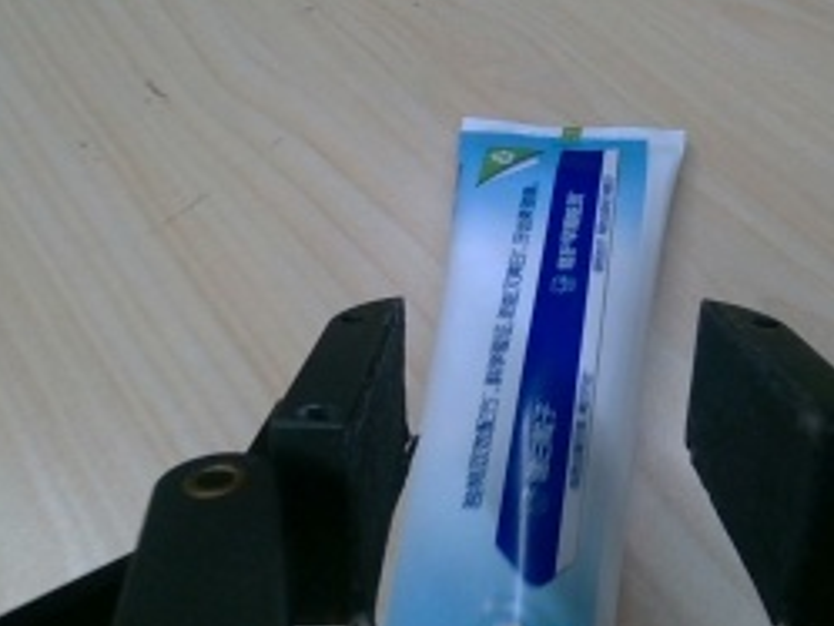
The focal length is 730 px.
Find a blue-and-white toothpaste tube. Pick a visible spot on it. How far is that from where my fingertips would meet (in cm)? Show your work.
Where the fingertips would meet: pixel (535, 343), depth ~ 11.2 cm
Blue-and-white toothpaste tube: pixel (500, 614), depth ~ 12.4 cm
Ahead = object depth - fingertip depth = 12.4 - 11.2 = 1.2 cm
Right of the fingertips ~ -0.5 cm
Down from the fingertips ~ 4.7 cm
Straight-line distance = sqrt(ahead**2 + right**2 + down**2) = sqrt(1.2**2 + (-0.5)**2 + 4.7**2) = 4.9 cm
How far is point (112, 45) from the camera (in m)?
0.23
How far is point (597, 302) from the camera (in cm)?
15.3
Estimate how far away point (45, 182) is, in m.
0.21
